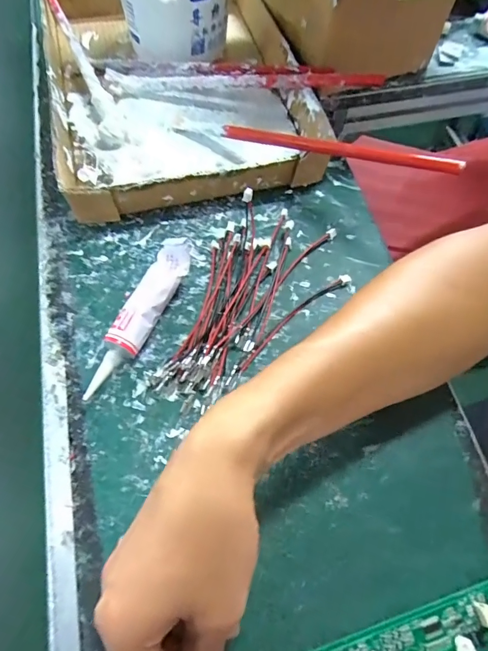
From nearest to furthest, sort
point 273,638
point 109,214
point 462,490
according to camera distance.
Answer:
point 273,638, point 462,490, point 109,214

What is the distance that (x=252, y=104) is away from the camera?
0.411 m

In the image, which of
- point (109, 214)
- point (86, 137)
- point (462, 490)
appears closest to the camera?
point (462, 490)

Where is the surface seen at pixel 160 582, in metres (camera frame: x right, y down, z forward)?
(-0.034, 0.106, 0.167)

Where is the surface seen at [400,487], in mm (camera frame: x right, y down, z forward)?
(103, 107, 267)

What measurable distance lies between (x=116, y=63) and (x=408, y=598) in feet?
1.757

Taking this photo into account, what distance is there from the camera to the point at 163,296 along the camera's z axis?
29.5 cm

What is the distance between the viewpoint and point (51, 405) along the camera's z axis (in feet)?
0.934

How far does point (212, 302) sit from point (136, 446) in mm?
118

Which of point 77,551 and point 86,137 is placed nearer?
point 77,551

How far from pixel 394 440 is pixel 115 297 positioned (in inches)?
9.12

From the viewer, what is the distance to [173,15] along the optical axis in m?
0.400

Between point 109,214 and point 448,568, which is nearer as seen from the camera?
point 448,568

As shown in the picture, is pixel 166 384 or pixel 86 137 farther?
pixel 86 137

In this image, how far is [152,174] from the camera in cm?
37.2

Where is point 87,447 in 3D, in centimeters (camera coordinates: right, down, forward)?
(-10.4, 8.1, 27.1)

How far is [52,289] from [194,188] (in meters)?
0.143

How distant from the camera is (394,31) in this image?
398mm

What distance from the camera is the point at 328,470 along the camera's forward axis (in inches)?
10.53

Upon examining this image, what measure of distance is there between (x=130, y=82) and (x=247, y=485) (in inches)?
16.14

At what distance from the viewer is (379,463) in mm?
272

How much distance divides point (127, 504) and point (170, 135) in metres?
0.330

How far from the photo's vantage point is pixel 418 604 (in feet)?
0.790
